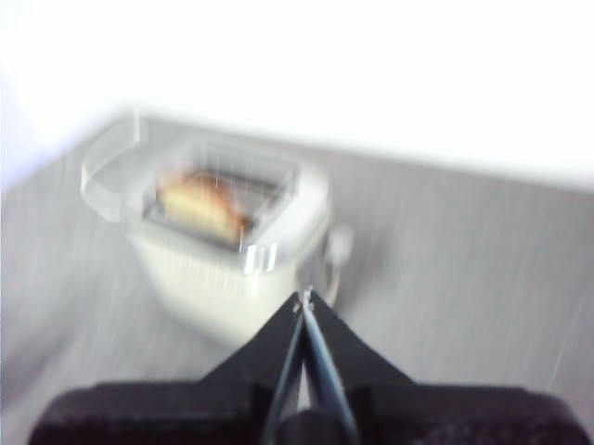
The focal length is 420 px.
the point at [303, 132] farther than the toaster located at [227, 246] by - 46.2 cm
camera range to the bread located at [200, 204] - 45.9 cm
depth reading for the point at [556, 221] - 64.1 cm
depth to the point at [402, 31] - 67.6 cm
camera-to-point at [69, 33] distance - 98.5 cm
